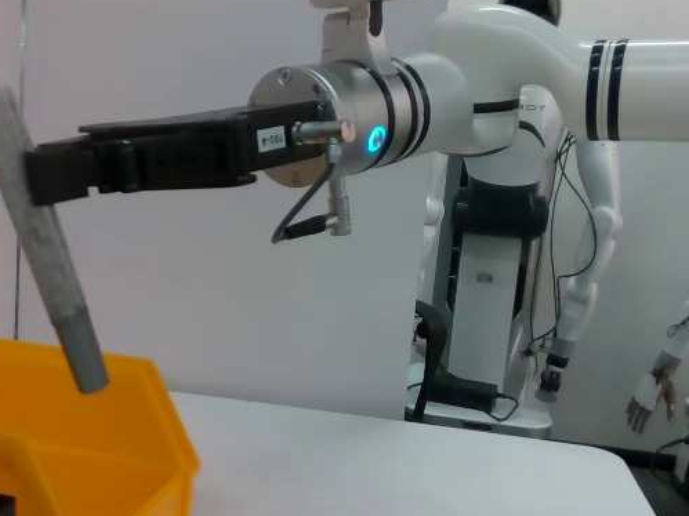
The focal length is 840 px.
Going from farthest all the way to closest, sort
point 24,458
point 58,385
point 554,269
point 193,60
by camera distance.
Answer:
point 554,269 > point 193,60 > point 58,385 > point 24,458

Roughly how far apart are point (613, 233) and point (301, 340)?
162.3 centimetres

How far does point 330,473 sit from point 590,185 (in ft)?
5.876

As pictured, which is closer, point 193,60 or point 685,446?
point 193,60

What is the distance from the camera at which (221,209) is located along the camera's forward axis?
812 mm

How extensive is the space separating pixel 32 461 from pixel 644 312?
2.620 meters

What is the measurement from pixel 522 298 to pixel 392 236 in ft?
5.973

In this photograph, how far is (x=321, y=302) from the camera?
2.678 ft

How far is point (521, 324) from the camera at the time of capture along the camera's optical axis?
257.0 centimetres

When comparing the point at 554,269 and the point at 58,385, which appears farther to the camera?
the point at 554,269

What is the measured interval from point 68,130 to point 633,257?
223.9 centimetres

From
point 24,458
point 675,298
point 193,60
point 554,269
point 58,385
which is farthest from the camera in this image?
point 675,298

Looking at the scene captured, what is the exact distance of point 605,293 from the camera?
2.741m

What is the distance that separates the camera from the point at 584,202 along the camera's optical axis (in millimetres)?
2404

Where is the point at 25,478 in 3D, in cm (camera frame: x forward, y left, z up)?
(36.5, 14.1, -9.7)

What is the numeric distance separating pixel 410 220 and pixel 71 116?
343 millimetres

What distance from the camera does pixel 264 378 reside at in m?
0.830

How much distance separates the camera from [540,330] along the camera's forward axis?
2562 millimetres

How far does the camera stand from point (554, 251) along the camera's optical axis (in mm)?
2456

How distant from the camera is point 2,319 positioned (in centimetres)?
82.1

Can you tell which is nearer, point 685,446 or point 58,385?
point 58,385

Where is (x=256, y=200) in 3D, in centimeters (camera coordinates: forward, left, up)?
(80.9, 8.5, 5.5)

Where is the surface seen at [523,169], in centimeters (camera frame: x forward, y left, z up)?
(233.9, -48.8, 24.3)
